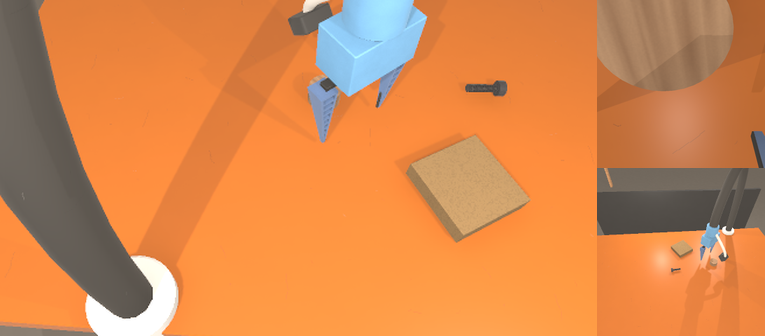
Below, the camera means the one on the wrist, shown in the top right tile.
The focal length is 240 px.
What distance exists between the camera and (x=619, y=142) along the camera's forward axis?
5.97 inches

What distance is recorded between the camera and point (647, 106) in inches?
5.21

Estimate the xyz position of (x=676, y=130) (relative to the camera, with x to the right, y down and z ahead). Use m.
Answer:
(-0.003, 0.027, 0.146)

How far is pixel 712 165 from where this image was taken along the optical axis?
17.1 centimetres

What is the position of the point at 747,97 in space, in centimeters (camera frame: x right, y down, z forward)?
(3.5, 0.7, 13.0)

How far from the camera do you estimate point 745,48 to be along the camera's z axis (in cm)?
11.0

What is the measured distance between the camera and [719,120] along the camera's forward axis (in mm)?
141

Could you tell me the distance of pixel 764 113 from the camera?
0.139 meters

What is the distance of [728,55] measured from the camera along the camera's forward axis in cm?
11.3

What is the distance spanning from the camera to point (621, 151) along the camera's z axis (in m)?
0.158

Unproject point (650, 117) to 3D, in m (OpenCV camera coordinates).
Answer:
(-0.017, 0.019, 0.138)

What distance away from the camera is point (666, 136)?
149 mm
